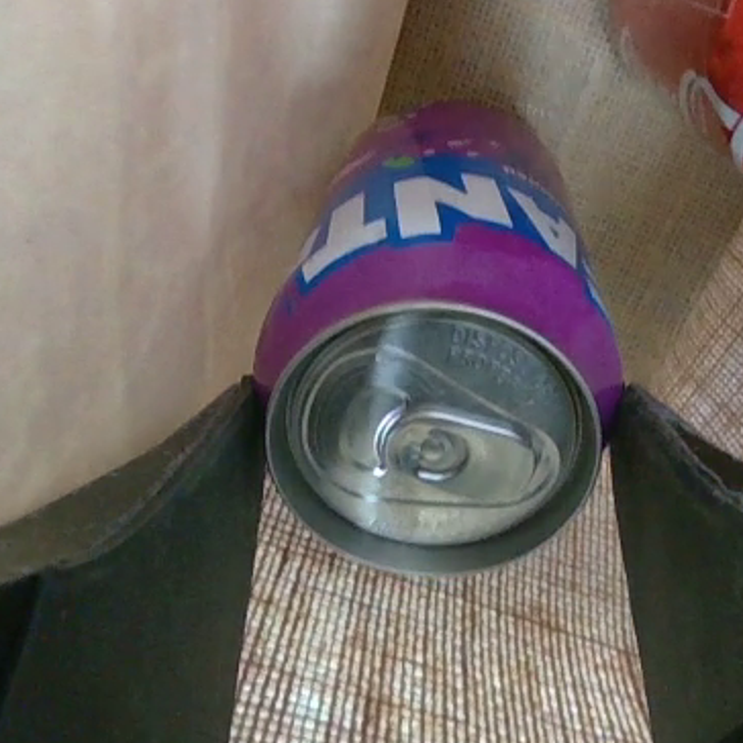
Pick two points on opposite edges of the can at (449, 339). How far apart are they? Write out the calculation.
True size ≈ 5.6 cm
Endpoints: (268, 401), (594, 290)
Size in pixels = √((594 - 268)² + (401 - 290)²) = 344 px
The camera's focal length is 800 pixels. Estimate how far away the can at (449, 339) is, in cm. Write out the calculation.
Distance = focal length · true size / size in pixels = 800 · 5.6 / 344 = 13.0 cm
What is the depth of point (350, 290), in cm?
12.2
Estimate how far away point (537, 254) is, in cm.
12.9
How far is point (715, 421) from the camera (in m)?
0.225
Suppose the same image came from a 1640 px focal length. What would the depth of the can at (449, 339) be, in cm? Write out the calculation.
Distance = focal length · true size / size in pixels = 1640 · 5.6 / 344 = 26.7 cm
